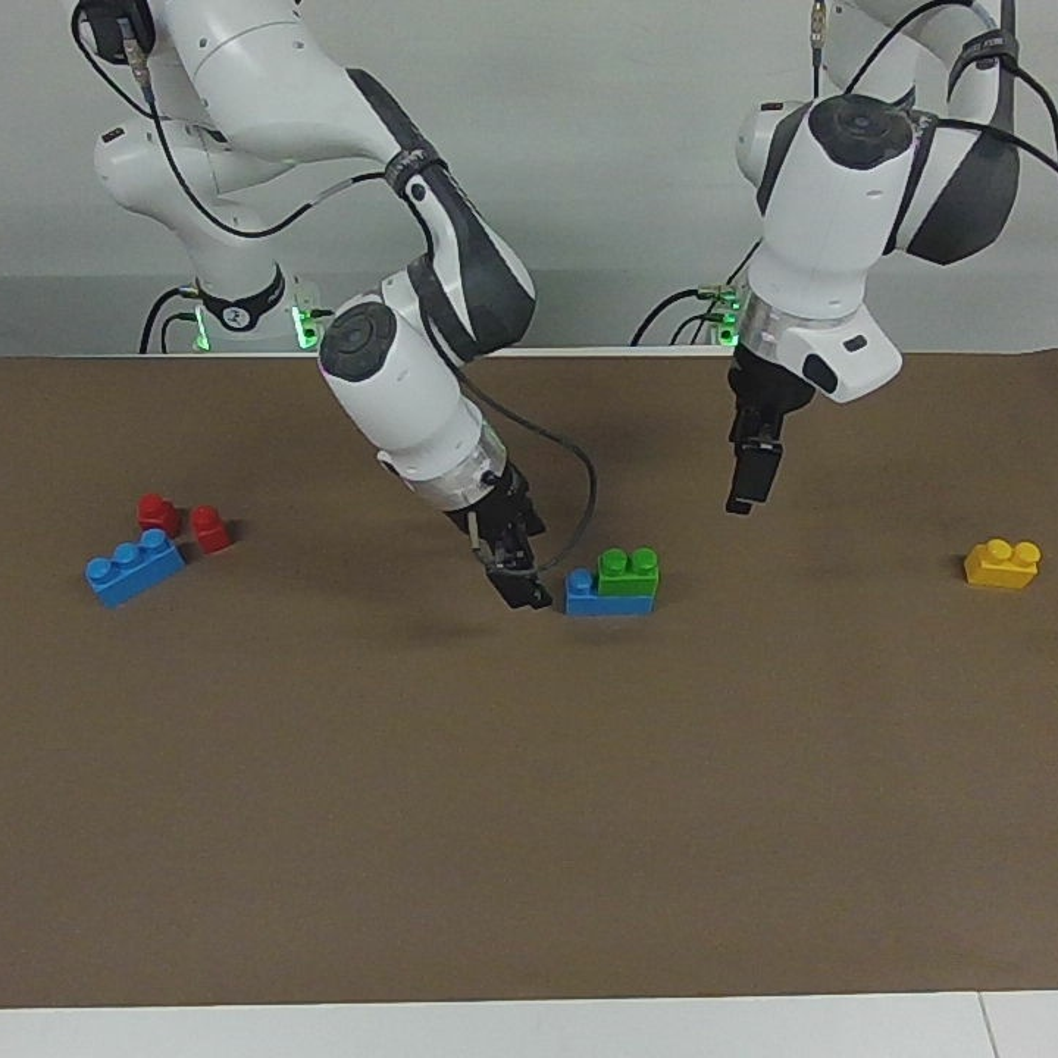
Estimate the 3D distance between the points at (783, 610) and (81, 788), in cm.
75.5
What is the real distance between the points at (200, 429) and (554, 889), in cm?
71.3
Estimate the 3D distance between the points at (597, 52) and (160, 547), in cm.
112.9
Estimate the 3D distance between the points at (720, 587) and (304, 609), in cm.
47.0
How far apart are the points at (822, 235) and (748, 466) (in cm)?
19.9
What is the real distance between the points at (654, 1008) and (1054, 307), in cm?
191.4
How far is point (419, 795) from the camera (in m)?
0.885
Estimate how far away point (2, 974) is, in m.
0.787
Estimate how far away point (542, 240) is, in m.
1.855
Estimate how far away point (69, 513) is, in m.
1.074
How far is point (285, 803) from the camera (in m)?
0.878
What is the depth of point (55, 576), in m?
1.019
